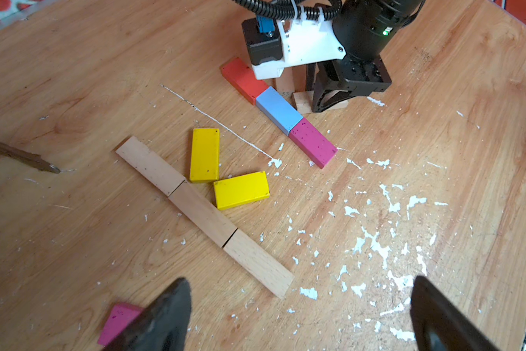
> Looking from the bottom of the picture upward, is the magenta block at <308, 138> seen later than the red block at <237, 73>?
no
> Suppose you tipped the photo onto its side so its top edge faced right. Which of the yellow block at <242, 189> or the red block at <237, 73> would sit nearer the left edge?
the yellow block
